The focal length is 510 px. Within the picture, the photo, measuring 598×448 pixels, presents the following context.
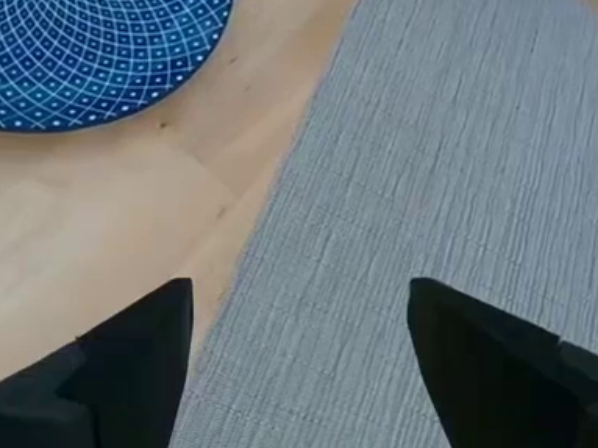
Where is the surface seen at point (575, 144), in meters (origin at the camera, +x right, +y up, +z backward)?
(0.201, 0.058, -0.384)

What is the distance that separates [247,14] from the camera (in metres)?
0.315

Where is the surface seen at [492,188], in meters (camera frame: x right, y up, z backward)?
(0.127, 0.024, -0.346)

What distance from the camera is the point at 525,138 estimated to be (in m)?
0.368

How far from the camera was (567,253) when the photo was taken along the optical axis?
13.91 inches

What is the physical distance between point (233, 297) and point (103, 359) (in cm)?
20.0

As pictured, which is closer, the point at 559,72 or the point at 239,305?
the point at 239,305

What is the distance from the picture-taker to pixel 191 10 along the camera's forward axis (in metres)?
0.284

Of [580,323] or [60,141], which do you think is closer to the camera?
[60,141]

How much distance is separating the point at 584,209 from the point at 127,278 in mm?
312

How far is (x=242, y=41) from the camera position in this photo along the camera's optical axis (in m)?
0.308

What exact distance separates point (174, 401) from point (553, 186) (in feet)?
1.127

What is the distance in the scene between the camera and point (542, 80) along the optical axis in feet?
1.280

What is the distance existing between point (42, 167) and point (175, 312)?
0.649ft

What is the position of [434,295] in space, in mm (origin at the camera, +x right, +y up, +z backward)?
(25, -14, -98)

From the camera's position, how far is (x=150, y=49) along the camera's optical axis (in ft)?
0.878

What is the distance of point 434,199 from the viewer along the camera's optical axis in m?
0.327

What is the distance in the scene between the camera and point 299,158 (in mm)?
301

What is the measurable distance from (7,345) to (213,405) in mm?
101

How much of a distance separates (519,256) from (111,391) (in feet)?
1.058
